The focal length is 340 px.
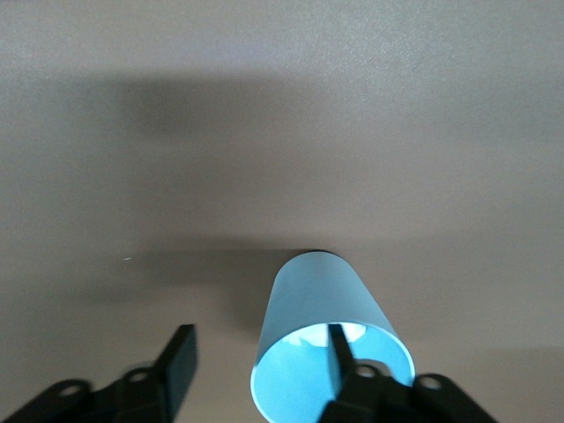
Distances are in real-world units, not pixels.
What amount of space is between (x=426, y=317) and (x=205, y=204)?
0.172 m

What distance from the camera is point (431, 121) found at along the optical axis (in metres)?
0.190

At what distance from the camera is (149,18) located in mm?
170

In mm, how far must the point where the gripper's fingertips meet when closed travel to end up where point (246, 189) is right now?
85

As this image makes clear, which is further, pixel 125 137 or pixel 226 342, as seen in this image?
pixel 226 342

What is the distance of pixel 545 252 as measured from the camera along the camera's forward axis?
0.727 ft

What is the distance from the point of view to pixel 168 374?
0.394ft

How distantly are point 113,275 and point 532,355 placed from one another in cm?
31.0

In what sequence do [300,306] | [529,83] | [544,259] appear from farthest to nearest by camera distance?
[544,259] > [529,83] > [300,306]

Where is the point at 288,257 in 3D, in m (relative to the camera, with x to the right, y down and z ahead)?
(0.003, 0.029, 0.222)

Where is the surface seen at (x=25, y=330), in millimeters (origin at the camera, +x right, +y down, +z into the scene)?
(-186, 84, 243)

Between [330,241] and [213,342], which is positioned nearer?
[330,241]

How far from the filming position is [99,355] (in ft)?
0.829

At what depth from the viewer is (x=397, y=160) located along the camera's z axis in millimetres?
198

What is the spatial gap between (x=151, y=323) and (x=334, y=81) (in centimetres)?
20.2

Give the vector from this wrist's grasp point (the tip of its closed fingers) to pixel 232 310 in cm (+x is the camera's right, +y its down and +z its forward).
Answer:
(-2.5, 0.8, 7.4)

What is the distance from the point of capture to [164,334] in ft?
0.805

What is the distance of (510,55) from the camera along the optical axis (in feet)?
0.581

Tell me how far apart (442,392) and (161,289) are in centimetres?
18.5

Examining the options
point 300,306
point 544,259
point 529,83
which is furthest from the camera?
point 544,259

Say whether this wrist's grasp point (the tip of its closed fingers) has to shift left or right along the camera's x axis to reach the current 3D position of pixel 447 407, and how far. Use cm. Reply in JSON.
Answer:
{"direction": "right", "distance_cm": 5.6}

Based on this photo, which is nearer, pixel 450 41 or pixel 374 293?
pixel 450 41

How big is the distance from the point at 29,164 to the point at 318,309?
18.5 cm

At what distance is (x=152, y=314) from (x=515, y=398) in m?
0.292

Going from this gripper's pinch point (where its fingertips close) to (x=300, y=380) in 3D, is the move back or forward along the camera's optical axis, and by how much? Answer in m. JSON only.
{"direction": "forward", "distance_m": 0.031}

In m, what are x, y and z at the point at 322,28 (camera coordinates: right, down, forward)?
(0.019, -0.094, 0.172)

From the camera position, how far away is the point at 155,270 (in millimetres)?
225
